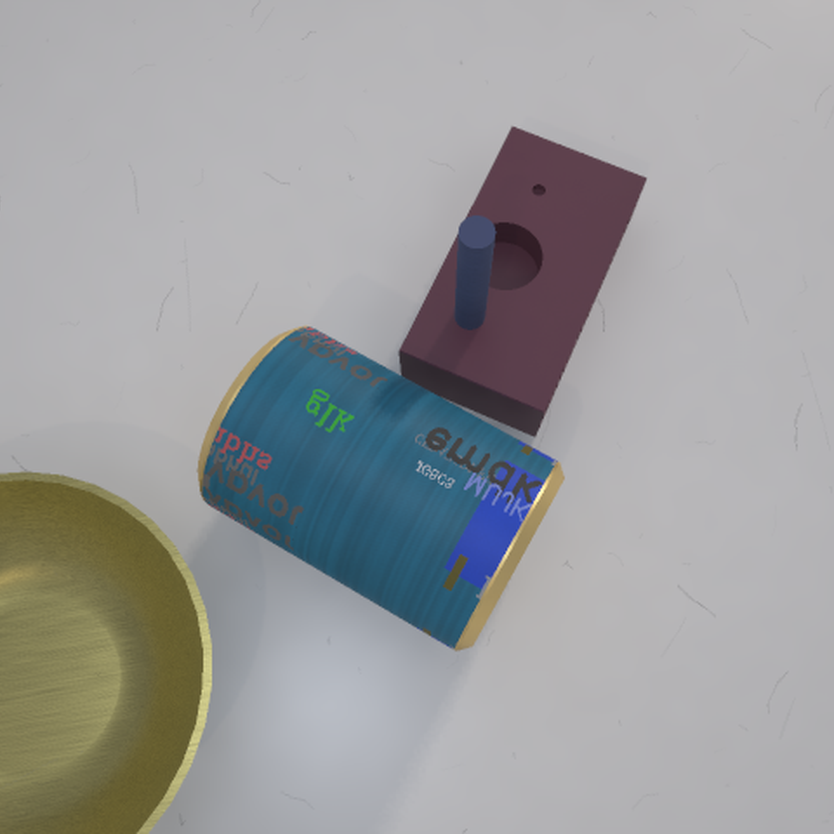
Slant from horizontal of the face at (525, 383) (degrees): 0
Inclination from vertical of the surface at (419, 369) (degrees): 1
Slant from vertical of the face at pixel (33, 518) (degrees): 40
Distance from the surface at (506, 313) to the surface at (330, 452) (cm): 9.9
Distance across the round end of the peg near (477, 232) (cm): 1.2
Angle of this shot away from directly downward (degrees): 18
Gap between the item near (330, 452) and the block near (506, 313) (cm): 1.2
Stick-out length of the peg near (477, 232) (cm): 6.4
